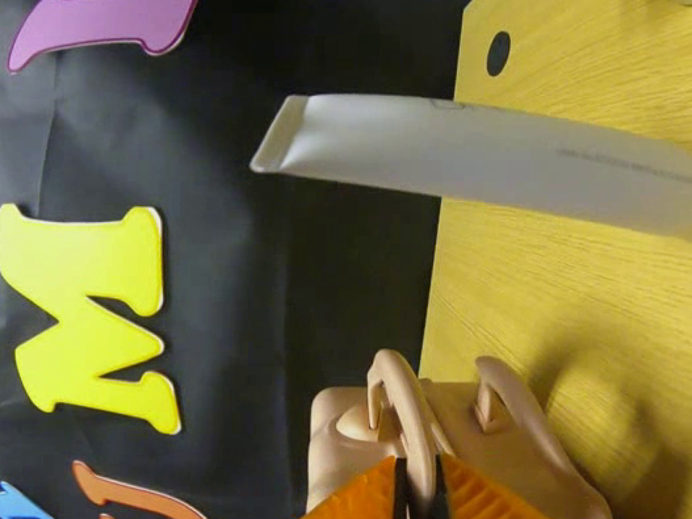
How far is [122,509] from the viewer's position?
21.78 inches

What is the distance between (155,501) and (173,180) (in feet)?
1.904

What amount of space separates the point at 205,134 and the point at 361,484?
18.62 inches

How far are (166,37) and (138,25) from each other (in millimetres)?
63

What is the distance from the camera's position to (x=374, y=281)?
505 millimetres

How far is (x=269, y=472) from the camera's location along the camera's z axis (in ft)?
1.756

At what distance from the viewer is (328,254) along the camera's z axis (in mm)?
497

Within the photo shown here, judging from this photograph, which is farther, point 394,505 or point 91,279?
point 91,279

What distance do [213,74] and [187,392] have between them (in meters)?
0.465

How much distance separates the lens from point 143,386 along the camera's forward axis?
510mm

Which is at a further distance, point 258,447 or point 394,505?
point 258,447

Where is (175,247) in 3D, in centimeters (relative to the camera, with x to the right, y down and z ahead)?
(-21.3, -1.8, 48.7)

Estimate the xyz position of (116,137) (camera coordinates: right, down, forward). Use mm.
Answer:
(-308, -181, 466)

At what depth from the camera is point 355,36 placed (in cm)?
46.6

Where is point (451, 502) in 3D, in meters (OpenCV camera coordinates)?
(0.026, 0.077, 0.095)

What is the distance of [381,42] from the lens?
1.538 ft

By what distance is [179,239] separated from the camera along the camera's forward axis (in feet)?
1.596

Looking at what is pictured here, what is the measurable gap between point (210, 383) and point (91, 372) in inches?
7.78

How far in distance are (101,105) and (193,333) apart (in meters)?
0.369

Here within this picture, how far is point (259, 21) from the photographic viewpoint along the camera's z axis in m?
0.453

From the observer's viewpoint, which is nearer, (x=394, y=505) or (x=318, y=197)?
(x=394, y=505)
